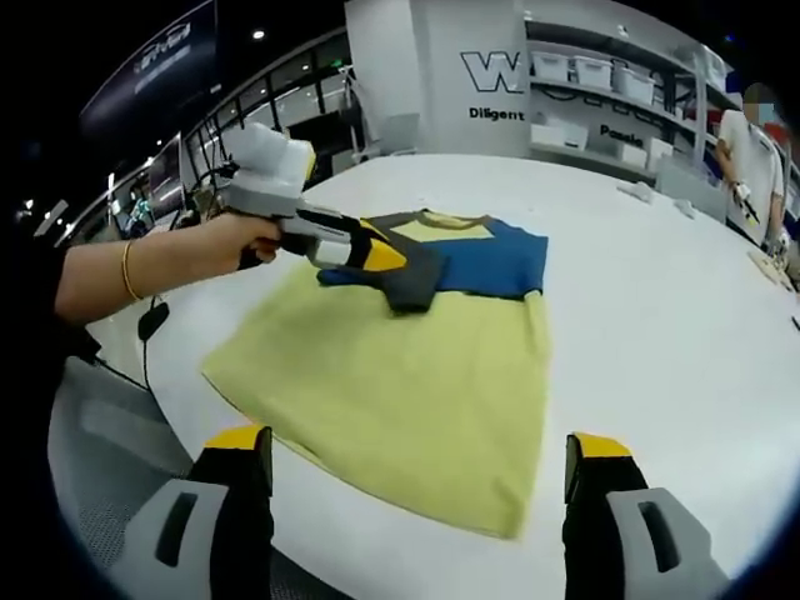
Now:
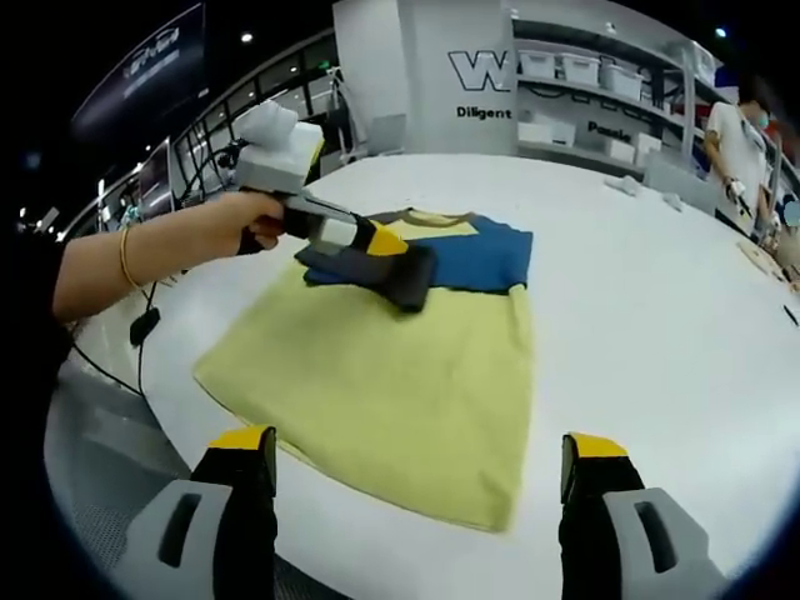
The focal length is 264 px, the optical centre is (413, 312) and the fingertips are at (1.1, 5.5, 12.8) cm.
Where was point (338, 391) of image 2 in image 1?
[348, 393]
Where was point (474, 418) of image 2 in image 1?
[486, 423]
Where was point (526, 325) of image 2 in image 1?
[542, 332]
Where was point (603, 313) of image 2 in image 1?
[616, 319]
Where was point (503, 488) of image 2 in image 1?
[515, 495]
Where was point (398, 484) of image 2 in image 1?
[407, 487]
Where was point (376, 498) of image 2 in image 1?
[385, 501]
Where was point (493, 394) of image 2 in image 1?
[506, 400]
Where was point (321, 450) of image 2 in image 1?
[330, 451]
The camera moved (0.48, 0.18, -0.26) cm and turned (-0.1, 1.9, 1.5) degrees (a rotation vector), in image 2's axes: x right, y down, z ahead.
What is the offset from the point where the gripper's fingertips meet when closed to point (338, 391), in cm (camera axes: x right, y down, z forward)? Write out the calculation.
Same point in image 1: (348, 393)
Lens distortion: small
With the camera's turn undone = (348, 393) rotated by (0.1, -1.9, -1.5) degrees = (341, 395)
Disparity in y = 395 - 391 = 4 px, too small to triangulate
Estimated depth ≈ 21.3 cm
Right of the camera ≈ -6.4 cm
Down from the camera ≈ 6.8 cm
From the fingertips = (right, down, depth) - fingertips = (-6.4, 6.8, 21.3) - (1.1, 5.5, 12.8) = (-7.5, 1.3, 8.5) cm
Between the fingers? no
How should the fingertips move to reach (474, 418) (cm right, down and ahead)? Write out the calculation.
Same point in image 1: (486, 423)
Lens distortion: small
With the camera's turn undone = (486, 423) rotated by (0.1, -1.9, -1.5) degrees = (479, 420)
Disparity in x = 479 - 474 = 5 px, too small to triangulate
Estimated depth ≈ 18.4 cm
Right of the camera ≈ 4.6 cm
Down from the camera ≈ 7.9 cm
From the fingertips = (right, down, depth) - fingertips = (4.6, 7.9, 18.4) - (1.1, 5.5, 12.8) = (3.5, 2.4, 5.6) cm
Between the fingers? no
